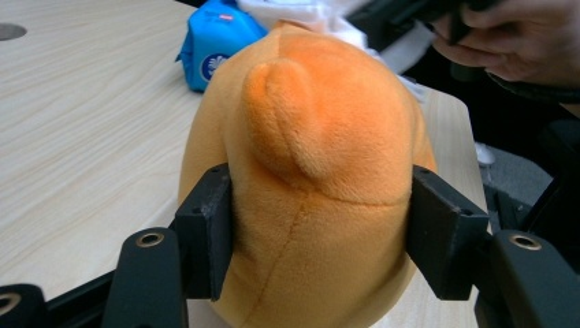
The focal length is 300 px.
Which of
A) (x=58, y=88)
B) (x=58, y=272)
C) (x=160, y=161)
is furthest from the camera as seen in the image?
(x=58, y=88)

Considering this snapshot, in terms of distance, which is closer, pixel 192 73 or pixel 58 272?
pixel 58 272

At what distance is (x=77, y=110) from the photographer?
9.69 inches

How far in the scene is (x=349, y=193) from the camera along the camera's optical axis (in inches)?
2.92

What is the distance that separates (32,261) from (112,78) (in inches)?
7.69

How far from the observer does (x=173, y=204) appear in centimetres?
19.7

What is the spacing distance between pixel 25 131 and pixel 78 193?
0.079m

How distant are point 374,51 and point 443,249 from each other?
0.327ft

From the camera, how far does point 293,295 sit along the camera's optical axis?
8.1 cm

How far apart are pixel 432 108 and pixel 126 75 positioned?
1.170ft

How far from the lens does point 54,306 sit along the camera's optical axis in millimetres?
56

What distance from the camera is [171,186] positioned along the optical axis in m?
0.208

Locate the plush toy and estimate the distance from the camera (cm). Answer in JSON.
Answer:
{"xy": [322, 137], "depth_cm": 7.2}

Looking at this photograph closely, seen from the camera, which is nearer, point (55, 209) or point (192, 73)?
point (55, 209)

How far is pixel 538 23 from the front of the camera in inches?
6.79

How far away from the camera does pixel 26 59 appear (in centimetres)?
28.5

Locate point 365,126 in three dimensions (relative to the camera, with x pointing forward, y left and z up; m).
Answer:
(0.074, -0.019, 0.009)

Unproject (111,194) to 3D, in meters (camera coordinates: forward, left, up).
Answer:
(0.193, 0.117, -0.020)
